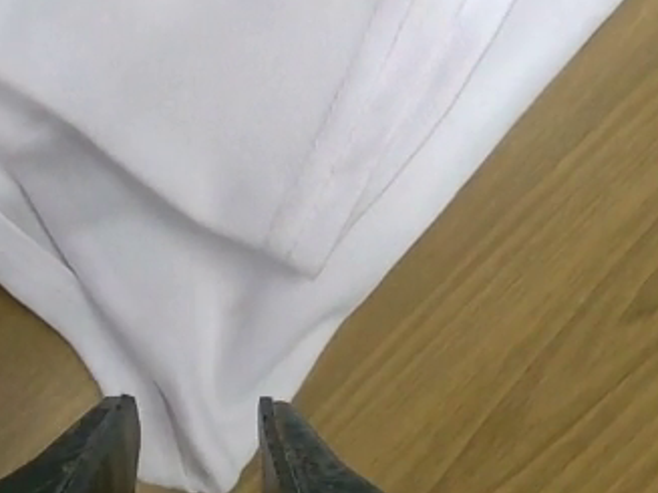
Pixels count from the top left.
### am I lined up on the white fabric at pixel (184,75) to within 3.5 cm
yep

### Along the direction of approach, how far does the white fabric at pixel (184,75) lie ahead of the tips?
9.1 cm

